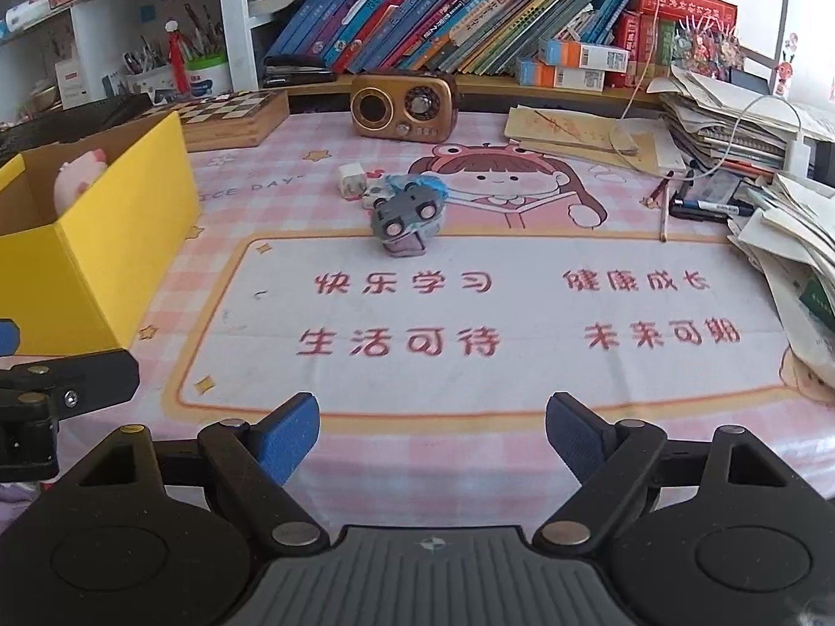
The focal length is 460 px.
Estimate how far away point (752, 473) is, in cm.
7.0
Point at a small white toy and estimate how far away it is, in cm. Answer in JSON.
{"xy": [353, 180], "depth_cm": 45.2}
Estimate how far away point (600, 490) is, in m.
0.067
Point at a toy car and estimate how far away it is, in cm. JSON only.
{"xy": [404, 221], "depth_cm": 35.6}
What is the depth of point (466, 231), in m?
0.412
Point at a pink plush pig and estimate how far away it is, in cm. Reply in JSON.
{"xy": [76, 175], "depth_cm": 34.2}
